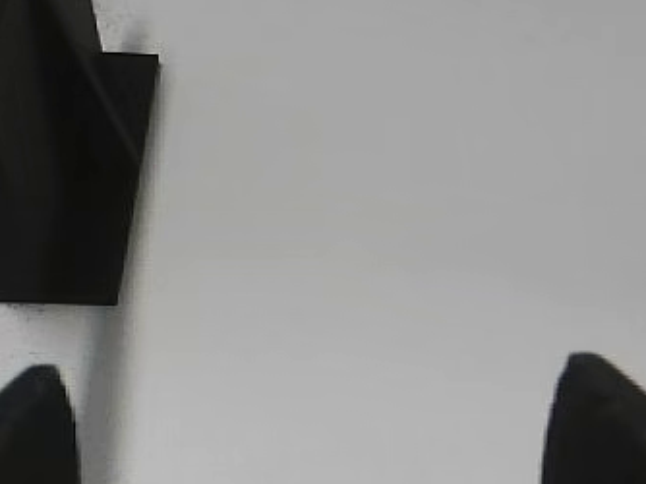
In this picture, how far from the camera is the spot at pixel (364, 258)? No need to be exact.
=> 43 cm from the camera.
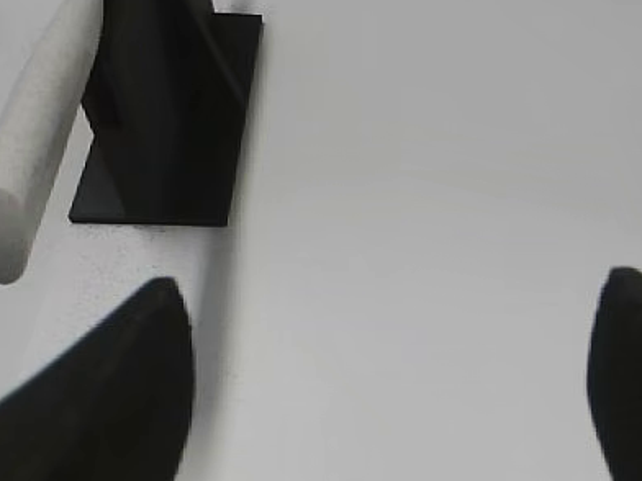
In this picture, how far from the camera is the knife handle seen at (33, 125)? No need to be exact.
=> 26 cm from the camera.
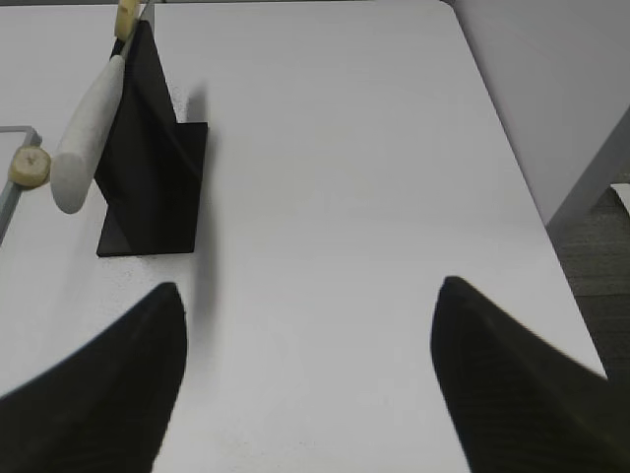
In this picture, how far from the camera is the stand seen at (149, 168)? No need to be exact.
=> 38 cm from the camera.
